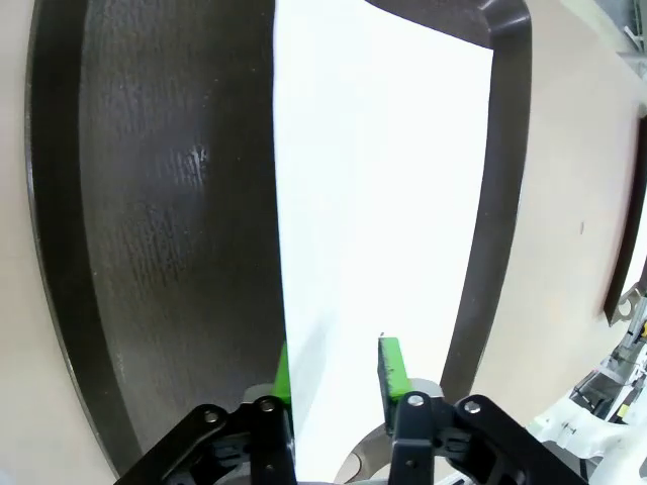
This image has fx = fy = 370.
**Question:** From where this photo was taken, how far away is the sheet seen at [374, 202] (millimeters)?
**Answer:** approx. 211 mm

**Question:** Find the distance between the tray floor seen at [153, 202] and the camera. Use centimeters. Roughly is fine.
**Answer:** approx. 16 cm

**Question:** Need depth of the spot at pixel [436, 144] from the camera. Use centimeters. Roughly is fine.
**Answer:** approx. 21 cm

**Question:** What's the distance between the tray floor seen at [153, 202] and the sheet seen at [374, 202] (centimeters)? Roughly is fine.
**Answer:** approx. 12 cm

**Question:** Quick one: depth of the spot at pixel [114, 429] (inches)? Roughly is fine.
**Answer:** approx. 7 in

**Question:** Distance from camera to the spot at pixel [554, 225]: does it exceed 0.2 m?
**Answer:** yes

